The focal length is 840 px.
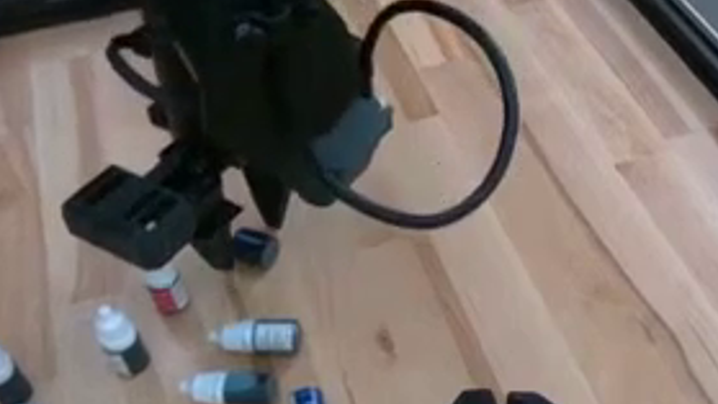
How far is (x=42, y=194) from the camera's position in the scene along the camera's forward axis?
55.6 centimetres

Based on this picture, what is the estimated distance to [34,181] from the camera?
564 millimetres

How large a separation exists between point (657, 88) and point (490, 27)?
0.137 meters

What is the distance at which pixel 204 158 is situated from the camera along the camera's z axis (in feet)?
1.379

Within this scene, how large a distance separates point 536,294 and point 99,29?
40.8 centimetres

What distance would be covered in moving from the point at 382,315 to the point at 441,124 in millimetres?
162

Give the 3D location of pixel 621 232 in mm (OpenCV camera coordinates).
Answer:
(158, 18, 493)

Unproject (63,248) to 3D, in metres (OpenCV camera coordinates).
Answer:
(-0.176, 0.029, 0.522)

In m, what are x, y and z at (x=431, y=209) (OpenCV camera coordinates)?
(0.045, 0.005, 0.517)

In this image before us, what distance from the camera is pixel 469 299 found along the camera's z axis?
468 millimetres

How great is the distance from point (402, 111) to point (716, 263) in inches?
9.10

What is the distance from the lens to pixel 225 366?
1.481 feet

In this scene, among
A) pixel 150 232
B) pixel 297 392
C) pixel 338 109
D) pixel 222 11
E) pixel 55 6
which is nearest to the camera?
pixel 222 11

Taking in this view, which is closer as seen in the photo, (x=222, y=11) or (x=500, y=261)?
(x=222, y=11)

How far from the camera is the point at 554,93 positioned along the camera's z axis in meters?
0.586

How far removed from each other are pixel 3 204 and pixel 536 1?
41.0 cm

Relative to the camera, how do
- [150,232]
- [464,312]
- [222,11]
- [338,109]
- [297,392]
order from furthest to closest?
[464,312] > [297,392] > [150,232] > [338,109] > [222,11]

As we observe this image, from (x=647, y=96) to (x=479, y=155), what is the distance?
5.18 inches

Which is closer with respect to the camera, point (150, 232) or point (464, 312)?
point (150, 232)

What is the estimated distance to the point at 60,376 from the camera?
1.494 feet

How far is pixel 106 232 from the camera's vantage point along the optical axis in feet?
1.260

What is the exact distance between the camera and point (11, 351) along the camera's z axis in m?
0.470

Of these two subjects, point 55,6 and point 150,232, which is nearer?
point 150,232
